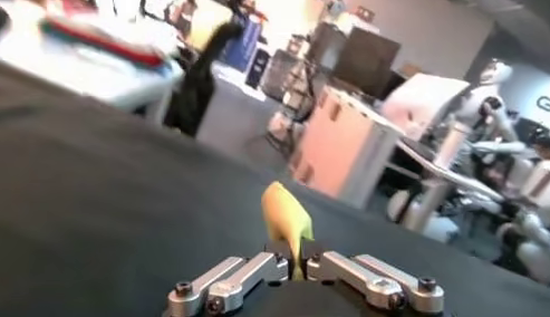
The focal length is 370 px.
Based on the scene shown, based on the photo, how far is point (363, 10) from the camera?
7031 mm

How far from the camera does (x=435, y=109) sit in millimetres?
2385

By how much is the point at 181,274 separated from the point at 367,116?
3.520ft

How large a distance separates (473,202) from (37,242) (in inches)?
94.20

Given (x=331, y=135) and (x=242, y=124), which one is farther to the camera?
(x=242, y=124)

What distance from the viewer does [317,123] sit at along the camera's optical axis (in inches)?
69.69

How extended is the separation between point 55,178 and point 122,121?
20.7 cm

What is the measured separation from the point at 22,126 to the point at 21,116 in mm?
29

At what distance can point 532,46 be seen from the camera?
6.54 m

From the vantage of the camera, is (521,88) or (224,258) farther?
(521,88)

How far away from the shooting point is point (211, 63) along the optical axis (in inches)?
70.20

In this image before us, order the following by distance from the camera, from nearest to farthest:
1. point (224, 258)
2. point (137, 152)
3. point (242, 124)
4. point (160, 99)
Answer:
point (224, 258) < point (137, 152) < point (160, 99) < point (242, 124)

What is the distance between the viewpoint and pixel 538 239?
5.324 feet

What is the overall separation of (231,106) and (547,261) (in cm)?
353.3

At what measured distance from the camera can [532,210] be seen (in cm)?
163.1

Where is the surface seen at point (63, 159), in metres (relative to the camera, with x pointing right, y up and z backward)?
(-0.227, -0.001, -0.392)

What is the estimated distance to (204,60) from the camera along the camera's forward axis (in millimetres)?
1742

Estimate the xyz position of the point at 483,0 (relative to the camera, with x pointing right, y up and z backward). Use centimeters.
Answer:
(382.5, 289.2, -661.7)

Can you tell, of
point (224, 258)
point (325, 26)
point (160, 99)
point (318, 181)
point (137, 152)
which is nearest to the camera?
point (224, 258)

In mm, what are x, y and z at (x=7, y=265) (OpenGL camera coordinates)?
(-181, -72, -247)

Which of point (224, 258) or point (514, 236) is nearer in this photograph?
point (224, 258)

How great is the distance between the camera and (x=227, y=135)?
3.48 meters

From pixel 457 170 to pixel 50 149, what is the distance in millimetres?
1567
